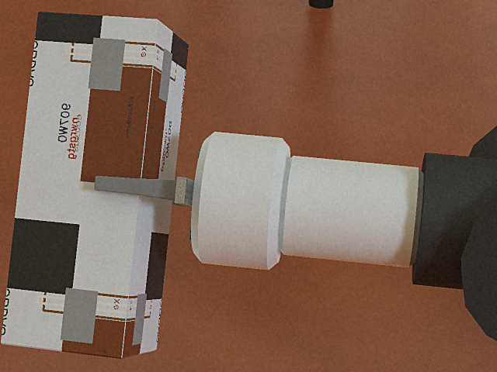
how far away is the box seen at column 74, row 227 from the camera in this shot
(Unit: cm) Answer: 62.4
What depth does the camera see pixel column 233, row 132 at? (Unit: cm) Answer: 104.6
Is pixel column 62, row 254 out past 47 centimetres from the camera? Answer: Yes.
